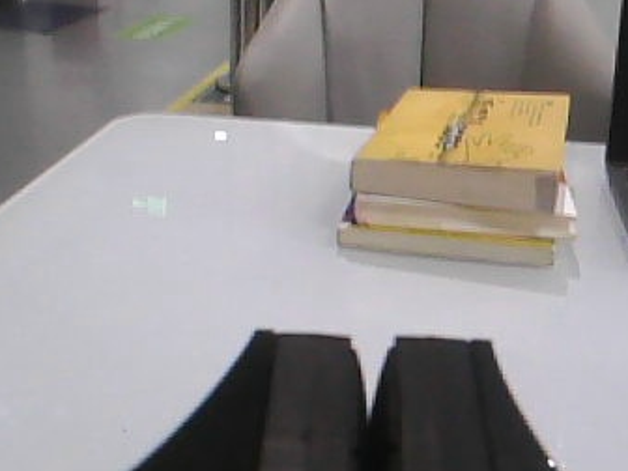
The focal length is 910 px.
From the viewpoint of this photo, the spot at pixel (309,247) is 26 in away.
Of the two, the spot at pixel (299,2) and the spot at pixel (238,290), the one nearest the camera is the spot at pixel (238,290).
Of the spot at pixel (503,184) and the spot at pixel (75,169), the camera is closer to the spot at pixel (503,184).
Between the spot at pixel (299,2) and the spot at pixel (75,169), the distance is 17 in.
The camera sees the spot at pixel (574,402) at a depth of 19 in.
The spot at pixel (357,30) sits 45 in from the camera.
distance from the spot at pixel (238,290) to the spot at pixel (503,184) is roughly 8 in
